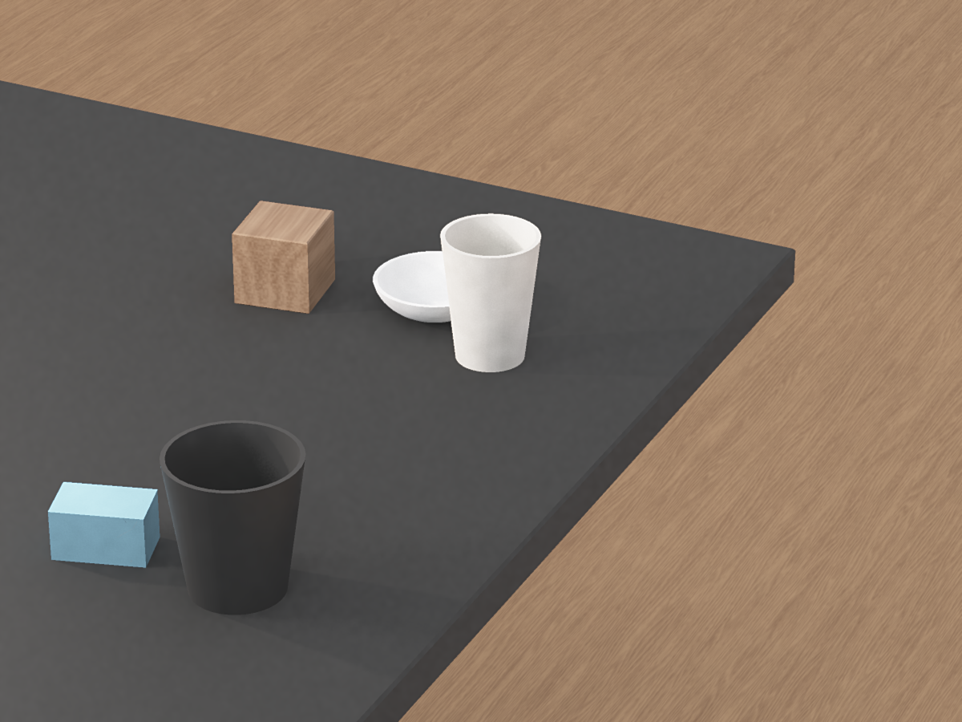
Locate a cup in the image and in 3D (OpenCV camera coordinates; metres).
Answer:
(234, 511), at (-0.141, 0.086, 1.810)

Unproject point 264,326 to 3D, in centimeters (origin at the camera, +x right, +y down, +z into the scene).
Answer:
(-14.9, -2.4, 217.8)

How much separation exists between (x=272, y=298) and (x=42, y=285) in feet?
0.55

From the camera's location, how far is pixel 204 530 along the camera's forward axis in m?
1.82

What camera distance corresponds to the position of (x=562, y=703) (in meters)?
3.10

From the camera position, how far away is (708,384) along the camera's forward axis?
12.062 ft

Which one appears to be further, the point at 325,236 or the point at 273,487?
the point at 325,236

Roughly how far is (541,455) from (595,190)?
2.14m

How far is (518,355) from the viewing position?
212.3 cm

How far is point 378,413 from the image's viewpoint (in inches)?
81.49

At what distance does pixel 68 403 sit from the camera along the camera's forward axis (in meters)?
2.08

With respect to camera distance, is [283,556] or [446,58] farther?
[446,58]

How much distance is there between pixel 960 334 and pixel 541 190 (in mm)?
637

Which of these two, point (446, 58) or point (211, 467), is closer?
point (211, 467)

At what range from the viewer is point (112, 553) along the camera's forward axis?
190.1 centimetres

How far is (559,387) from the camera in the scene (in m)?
2.10

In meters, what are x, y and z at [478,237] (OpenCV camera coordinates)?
(-0.001, -0.083, 2.129)

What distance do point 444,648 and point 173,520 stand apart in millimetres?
175
